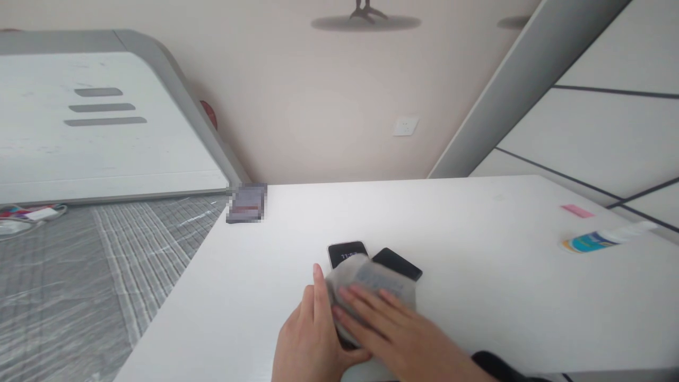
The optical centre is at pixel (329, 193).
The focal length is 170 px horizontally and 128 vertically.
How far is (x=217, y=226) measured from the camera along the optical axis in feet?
1.24

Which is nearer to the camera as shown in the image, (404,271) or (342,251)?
(404,271)

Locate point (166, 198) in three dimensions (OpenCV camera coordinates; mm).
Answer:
(-701, 26, 725)

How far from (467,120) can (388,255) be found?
82.5cm

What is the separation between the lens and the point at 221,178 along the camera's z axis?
2.156 ft

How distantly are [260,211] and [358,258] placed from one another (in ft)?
0.84

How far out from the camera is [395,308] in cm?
22.0

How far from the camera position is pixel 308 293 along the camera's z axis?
217 mm

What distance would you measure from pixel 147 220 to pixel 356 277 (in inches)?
31.84

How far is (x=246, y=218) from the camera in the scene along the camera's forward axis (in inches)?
14.98

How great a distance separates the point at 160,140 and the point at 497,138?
1184 millimetres

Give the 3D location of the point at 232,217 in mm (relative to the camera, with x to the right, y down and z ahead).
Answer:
(-219, 72, 382)

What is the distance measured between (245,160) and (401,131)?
0.71 metres

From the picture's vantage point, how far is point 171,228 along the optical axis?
1.939 ft

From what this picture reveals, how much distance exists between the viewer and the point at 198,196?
0.73 meters

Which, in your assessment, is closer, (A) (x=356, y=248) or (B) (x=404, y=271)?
(B) (x=404, y=271)

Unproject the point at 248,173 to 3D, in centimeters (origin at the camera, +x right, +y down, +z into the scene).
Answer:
(-37.0, -12.4, 77.1)

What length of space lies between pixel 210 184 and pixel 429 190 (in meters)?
0.76

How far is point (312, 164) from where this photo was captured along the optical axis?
2.619ft

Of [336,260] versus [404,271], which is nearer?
[404,271]

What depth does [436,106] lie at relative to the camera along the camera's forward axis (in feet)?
2.37
